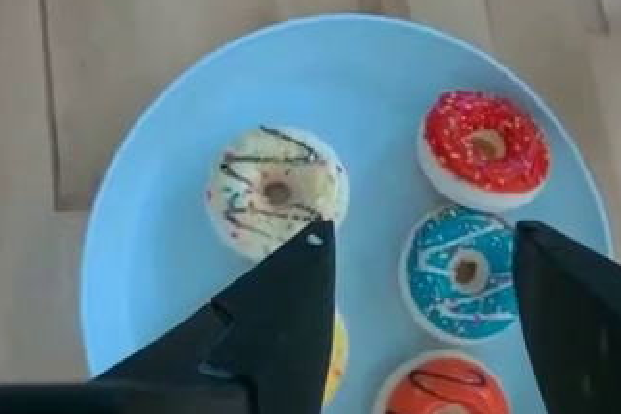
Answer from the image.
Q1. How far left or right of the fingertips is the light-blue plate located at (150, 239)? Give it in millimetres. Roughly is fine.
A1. 88 mm to the left.

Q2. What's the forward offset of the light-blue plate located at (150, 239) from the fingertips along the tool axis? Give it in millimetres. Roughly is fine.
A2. About 94 mm.

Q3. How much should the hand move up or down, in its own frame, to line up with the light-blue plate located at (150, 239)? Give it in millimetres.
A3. 48 mm down.

